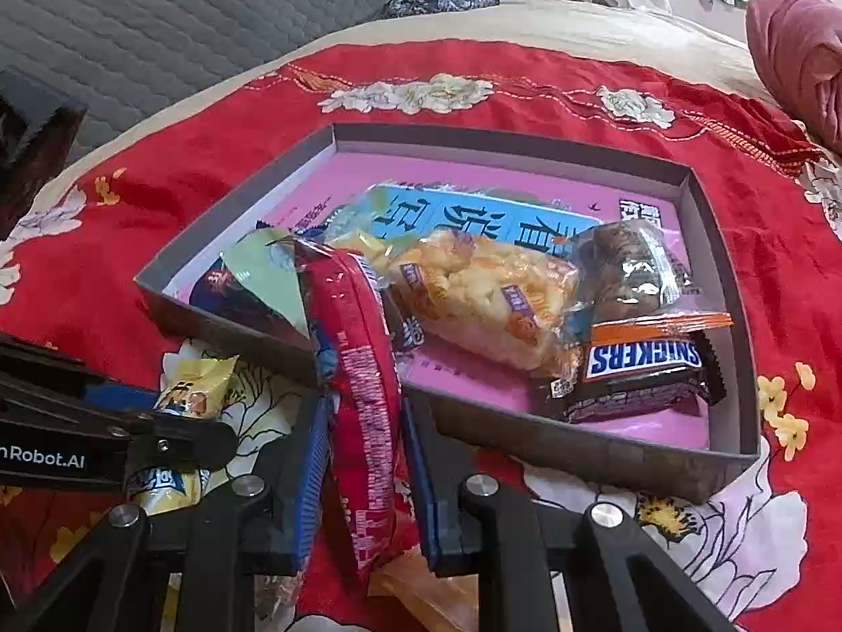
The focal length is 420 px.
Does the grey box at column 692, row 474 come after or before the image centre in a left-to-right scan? after
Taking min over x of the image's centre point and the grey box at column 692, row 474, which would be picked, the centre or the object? the centre
